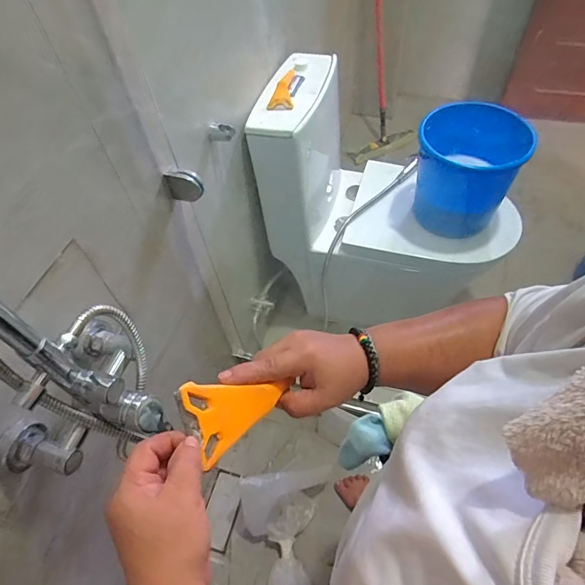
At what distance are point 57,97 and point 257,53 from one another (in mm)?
633

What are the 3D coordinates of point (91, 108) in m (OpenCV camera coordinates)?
(-0.240, -0.220, 0.499)

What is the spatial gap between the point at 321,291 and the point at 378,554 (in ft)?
3.698

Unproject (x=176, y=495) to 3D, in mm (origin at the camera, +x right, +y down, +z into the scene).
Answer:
(-69, 122, 251)

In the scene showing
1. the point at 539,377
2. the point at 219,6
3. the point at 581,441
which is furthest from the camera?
the point at 219,6

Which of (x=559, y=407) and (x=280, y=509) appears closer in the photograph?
(x=559, y=407)

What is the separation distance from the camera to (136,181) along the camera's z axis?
622mm

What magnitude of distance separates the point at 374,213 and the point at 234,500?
0.880 m

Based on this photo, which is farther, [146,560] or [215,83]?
[215,83]

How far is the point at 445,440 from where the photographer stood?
268 mm

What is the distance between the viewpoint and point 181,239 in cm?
76.7

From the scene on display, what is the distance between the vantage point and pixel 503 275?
1.665 metres

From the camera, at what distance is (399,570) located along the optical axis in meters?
0.232

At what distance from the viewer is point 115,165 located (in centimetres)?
56.9

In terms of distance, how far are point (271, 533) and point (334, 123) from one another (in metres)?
1.124

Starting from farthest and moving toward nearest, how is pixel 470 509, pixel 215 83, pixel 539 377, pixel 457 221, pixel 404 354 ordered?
pixel 457 221, pixel 215 83, pixel 404 354, pixel 539 377, pixel 470 509

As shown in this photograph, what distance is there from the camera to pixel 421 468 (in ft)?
0.865

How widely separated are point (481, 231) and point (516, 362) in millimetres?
855

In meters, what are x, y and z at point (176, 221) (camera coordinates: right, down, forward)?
(-0.206, -0.127, 0.737)

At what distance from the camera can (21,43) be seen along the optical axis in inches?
16.16

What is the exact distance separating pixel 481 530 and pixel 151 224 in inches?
24.43

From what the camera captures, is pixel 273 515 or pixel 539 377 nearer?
pixel 539 377

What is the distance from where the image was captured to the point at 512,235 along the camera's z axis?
3.317ft
